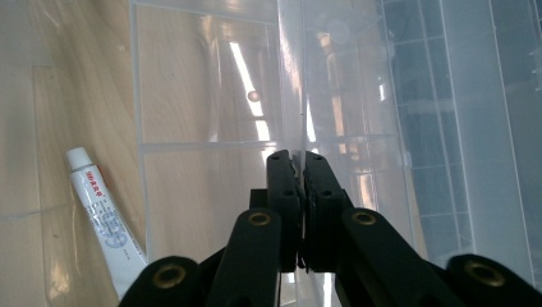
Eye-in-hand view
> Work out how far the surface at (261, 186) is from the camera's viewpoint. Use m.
0.304
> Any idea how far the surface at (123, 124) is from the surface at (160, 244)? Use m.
0.117
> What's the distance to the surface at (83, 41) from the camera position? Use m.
0.249
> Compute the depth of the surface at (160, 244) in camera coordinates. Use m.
0.258
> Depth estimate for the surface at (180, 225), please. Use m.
0.267
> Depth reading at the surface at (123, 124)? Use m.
0.256
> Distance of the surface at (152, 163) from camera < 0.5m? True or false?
true
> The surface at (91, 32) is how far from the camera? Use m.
0.252
